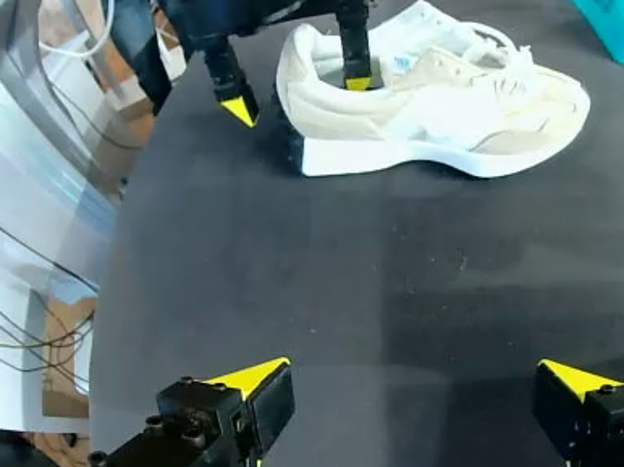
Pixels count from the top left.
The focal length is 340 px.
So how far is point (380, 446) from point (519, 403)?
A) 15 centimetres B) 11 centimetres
B
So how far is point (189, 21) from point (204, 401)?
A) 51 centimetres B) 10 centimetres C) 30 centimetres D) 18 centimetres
D
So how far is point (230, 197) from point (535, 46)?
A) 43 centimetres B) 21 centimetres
A
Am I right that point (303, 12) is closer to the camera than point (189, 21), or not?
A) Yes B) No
B
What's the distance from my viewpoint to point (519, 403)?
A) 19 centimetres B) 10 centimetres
A
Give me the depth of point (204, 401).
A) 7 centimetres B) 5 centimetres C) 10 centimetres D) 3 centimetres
A
